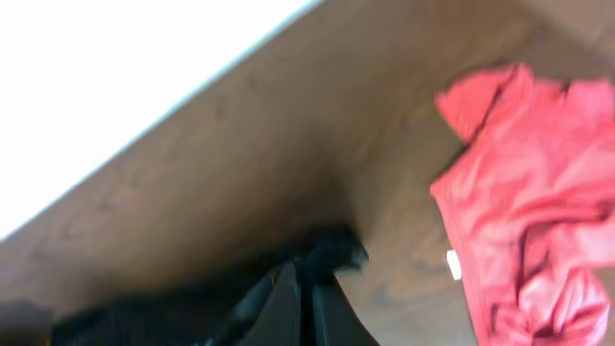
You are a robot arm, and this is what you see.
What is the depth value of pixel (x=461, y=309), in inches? 16.5 in
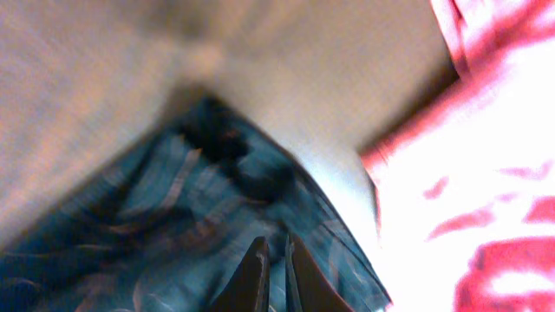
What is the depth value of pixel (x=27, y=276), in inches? 7.3 in
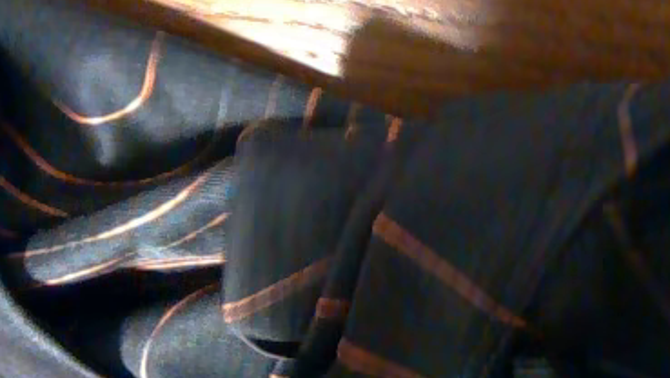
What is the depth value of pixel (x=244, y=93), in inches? 3.6 in
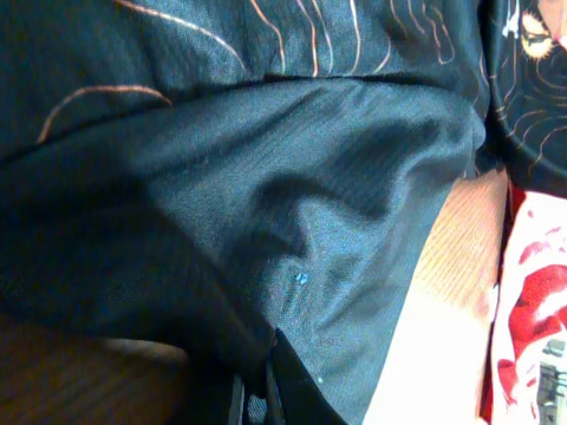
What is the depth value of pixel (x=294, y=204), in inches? 4.7 in
